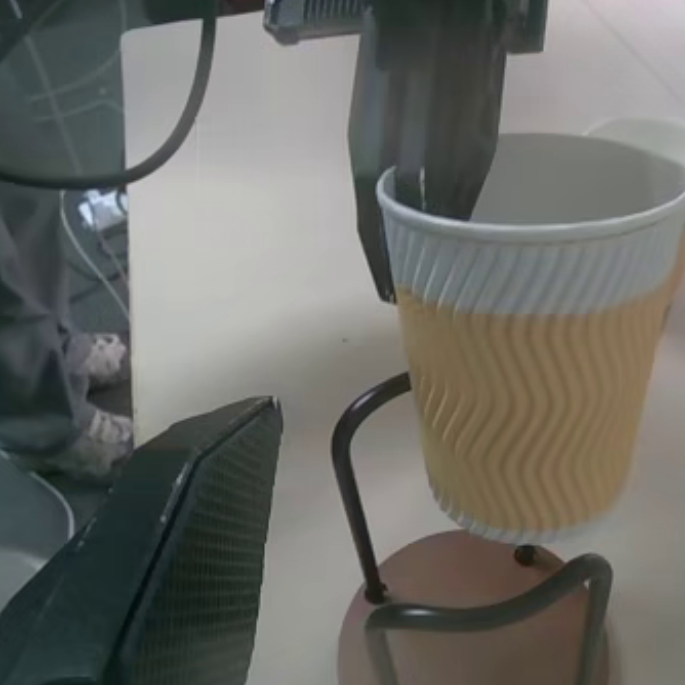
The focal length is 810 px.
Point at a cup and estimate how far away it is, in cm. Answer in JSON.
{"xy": [532, 300], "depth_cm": 16.3}
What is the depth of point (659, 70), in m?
0.620
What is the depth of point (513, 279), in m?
0.160
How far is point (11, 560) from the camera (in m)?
0.473
